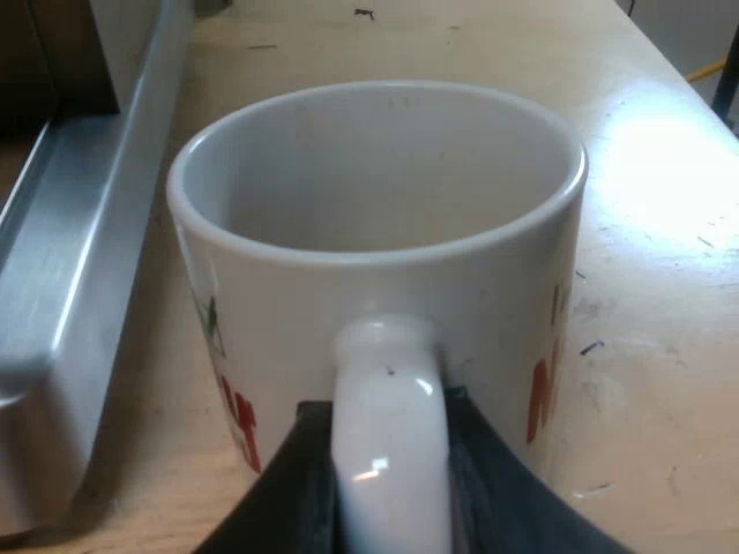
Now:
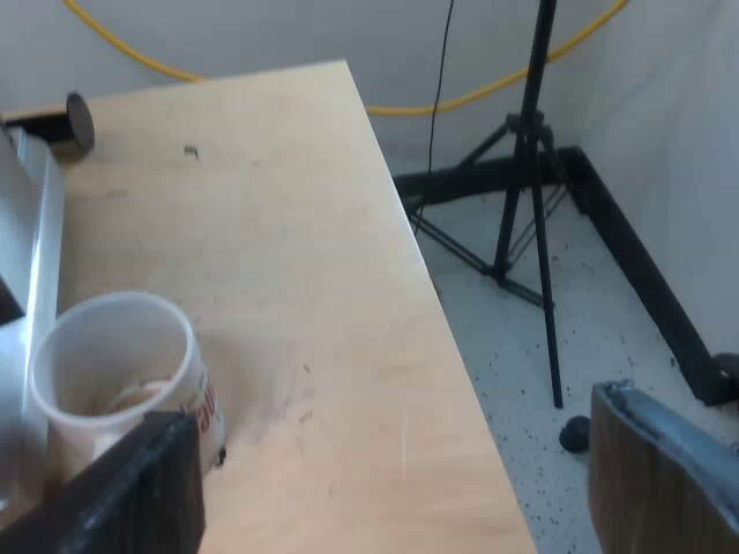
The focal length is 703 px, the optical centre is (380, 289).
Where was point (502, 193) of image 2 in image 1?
hidden
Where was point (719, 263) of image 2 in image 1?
out of view
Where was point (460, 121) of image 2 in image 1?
hidden
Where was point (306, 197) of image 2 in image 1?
[533, 64]
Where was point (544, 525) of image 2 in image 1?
out of view
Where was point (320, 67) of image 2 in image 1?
out of view
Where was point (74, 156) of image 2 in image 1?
[205, 12]
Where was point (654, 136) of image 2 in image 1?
out of view
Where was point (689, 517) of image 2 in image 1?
out of view
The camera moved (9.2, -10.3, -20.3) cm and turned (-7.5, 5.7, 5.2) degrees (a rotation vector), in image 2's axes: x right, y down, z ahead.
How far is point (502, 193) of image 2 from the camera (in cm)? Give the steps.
In image 1: hidden, so can't triangulate
Estimated depth ≈ 161.9 cm
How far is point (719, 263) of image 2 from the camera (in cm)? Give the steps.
In image 1: out of view, so can't triangulate
Estimated depth ≈ 119.3 cm
